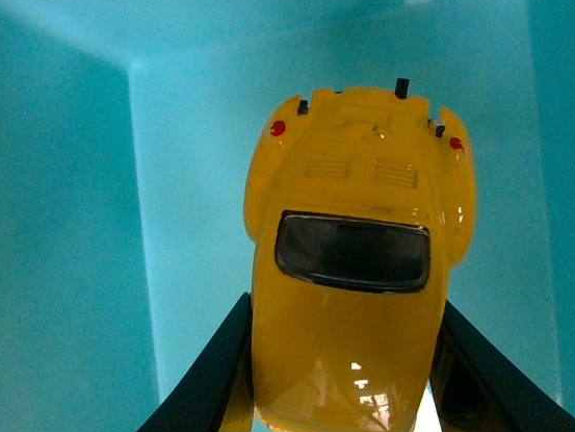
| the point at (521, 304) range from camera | 19.8cm |
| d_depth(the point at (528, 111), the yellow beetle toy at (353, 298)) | 12.3cm |
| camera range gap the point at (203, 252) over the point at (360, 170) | 16.7cm |
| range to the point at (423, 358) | 7.4cm |
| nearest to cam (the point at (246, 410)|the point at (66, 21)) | The point at (246, 410) |
